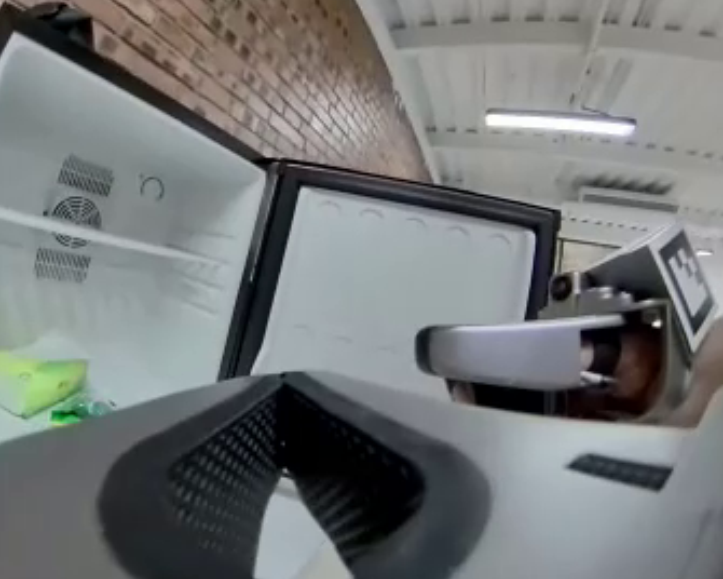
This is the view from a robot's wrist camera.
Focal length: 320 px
For the log: distance between the soft yellow-green pack at pixel (33, 379) and the spot at (91, 245) in inches? No need to be exact. Digits only.
9
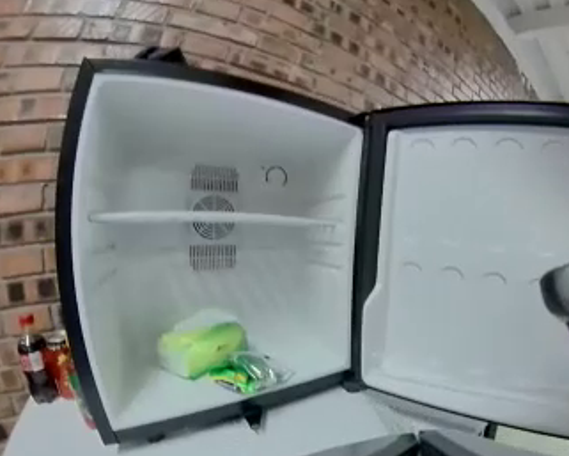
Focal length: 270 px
For the log: distance between the spot at (389, 451) and the spot at (513, 110) in inches? No need to be exact. Digits only.
15
